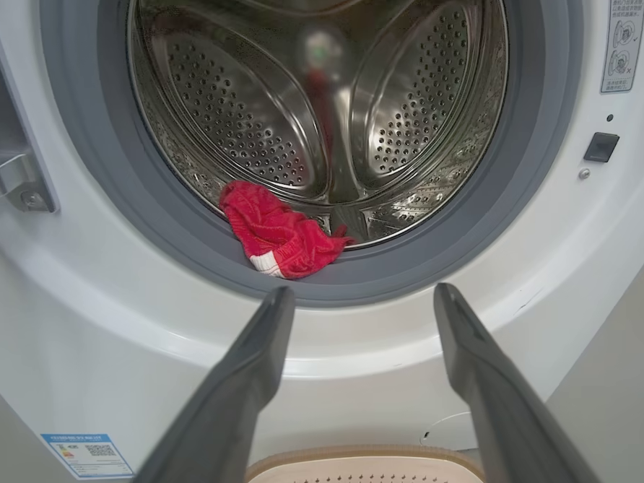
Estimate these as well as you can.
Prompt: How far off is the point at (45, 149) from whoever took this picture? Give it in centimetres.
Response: It's about 24.3 centimetres away.

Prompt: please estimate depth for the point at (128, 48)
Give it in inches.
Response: The point at (128, 48) sits about 9.8 inches away.

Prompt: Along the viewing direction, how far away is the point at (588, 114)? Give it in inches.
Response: 9.1 inches or so.

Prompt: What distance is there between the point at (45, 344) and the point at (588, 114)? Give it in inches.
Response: Estimated: 18.2 inches.

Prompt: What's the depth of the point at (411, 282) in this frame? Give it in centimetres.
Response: Looks like 30.9 centimetres.

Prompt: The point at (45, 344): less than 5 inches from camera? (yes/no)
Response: No

